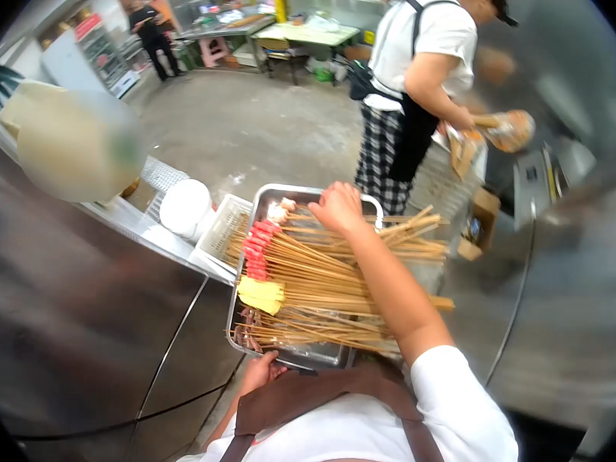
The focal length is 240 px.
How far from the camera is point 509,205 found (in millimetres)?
1051

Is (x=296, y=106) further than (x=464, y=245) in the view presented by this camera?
Yes

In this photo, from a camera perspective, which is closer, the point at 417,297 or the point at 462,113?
the point at 417,297

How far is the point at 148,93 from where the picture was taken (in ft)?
7.383

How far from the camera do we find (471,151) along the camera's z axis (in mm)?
931

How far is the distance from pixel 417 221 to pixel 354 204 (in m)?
0.127

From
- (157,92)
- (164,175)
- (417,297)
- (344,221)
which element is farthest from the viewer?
(157,92)

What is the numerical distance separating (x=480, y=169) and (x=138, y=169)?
2.775 metres

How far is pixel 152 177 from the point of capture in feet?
5.991

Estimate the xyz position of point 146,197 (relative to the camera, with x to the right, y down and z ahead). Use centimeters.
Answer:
(-143.3, -30.0, 175.1)

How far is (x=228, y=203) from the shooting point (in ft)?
4.350

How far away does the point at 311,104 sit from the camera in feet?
6.284

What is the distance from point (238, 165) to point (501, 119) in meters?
1.738

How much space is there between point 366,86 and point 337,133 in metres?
1.117

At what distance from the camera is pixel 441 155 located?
3.583 ft

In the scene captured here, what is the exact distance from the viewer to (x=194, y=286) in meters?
0.540

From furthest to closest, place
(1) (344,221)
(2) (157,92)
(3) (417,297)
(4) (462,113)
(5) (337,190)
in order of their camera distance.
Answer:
(2) (157,92), (4) (462,113), (5) (337,190), (1) (344,221), (3) (417,297)

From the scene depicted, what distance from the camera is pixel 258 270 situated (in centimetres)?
44.9

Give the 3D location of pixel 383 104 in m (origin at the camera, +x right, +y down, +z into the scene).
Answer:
(0.245, -0.413, 0.666)

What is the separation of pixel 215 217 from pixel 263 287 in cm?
95.4

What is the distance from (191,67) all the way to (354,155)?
111.01 inches

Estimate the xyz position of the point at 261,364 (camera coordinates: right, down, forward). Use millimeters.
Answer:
(-94, 268, 420)

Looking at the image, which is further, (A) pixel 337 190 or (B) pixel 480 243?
(B) pixel 480 243
